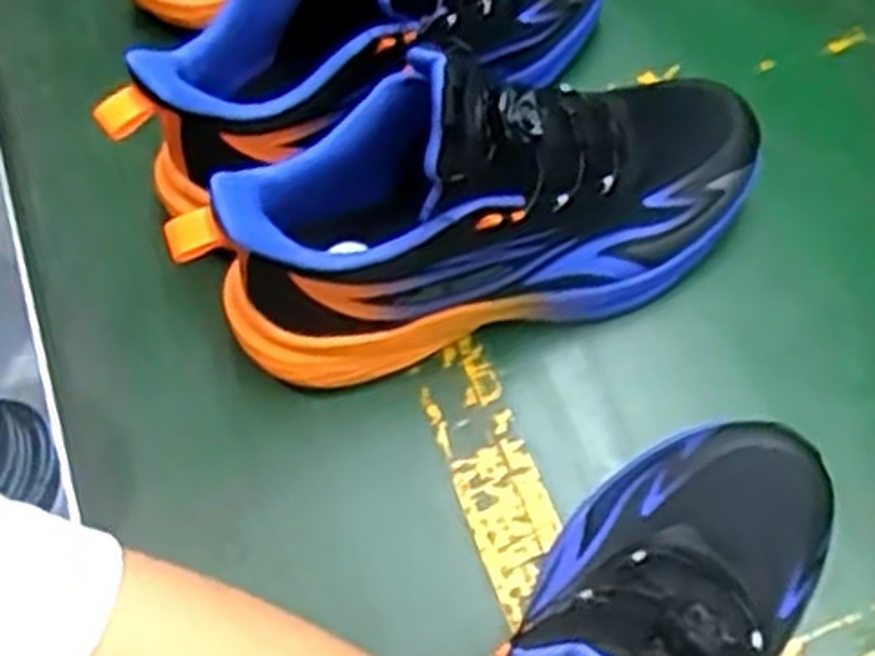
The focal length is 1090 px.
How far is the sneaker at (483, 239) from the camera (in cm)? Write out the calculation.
Edge pixels: (221, 288), (761, 138)
True span parallel to the image plane ≈ 25.0 cm
Span in the image = √((761 - 221)² + (288 - 138)²) = 560 px
Depth = focal length · true span / span in the image = 1090 · 25.0 / 560 = 48.7 cm
